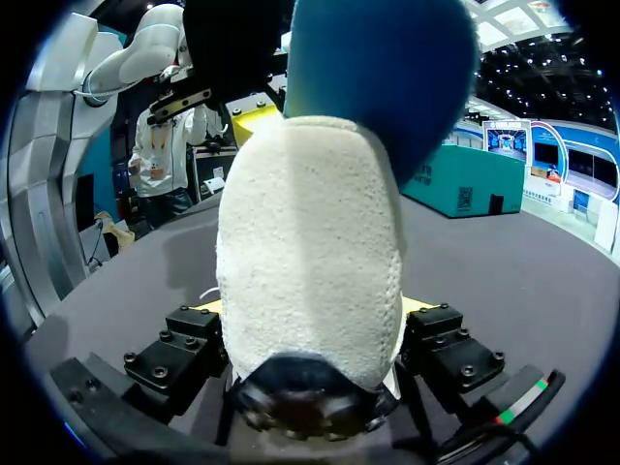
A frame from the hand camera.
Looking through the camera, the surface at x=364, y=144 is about 52 millimetres away.
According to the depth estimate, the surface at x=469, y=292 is 143 millimetres from the camera.
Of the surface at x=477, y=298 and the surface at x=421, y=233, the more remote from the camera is the surface at x=421, y=233.
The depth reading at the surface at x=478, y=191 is 316 millimetres.
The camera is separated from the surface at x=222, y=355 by 70 millimetres.
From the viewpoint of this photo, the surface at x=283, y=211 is 51 millimetres away.
